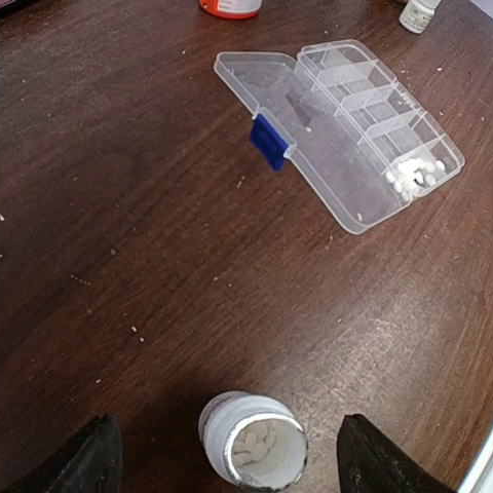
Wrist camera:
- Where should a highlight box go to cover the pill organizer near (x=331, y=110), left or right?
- right
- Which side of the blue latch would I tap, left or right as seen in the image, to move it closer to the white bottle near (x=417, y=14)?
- left
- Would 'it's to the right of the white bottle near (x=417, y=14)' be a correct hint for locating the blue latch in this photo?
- no
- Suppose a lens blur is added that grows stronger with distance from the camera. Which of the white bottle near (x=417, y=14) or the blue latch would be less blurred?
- the blue latch
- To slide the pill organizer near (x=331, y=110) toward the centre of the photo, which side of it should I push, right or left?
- right
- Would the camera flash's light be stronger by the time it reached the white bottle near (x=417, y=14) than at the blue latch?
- no
